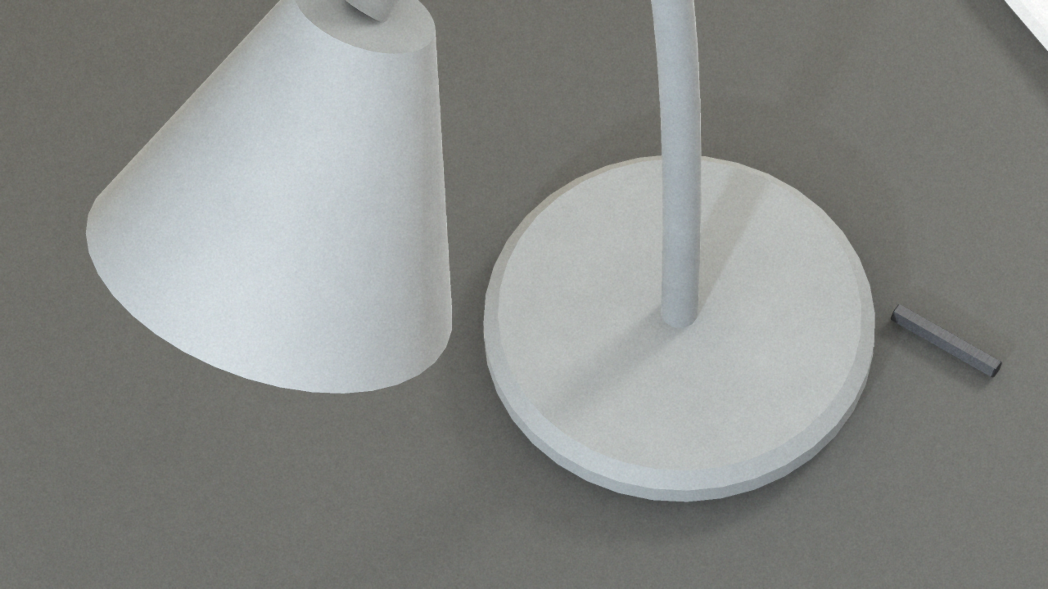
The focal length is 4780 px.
How far back from the lens is point (43,557)?
Answer: The camera is 163 cm from point (43,557).
Has point (954,521) got more than 260 cm of space between it and the camera? Answer yes or no.
Answer: No.
distance from camera to point (707,73)?
Answer: Somewhere near 173 cm.
How far would I have to move to get from point (681,168) to point (997,555) in a straight line?
Answer: Close to 18 cm.
